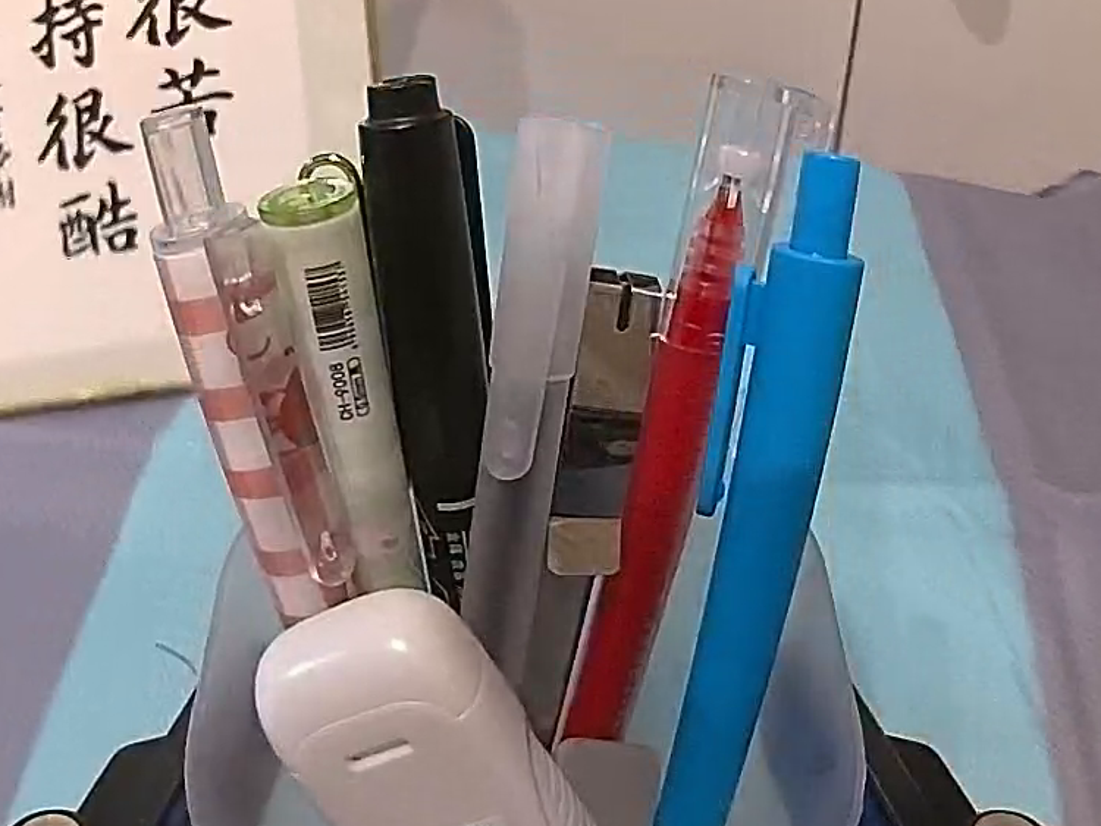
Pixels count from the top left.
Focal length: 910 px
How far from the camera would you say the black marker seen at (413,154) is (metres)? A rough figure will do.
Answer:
Its depth is about 0.09 m.
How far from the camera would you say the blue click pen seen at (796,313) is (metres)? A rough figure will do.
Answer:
Its depth is about 0.08 m.
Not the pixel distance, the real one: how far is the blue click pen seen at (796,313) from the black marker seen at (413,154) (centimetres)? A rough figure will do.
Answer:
Estimated: 4 cm.
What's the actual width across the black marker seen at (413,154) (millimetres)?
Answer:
10 mm or so.
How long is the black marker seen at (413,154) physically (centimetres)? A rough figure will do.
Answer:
Around 5 cm, longest side.
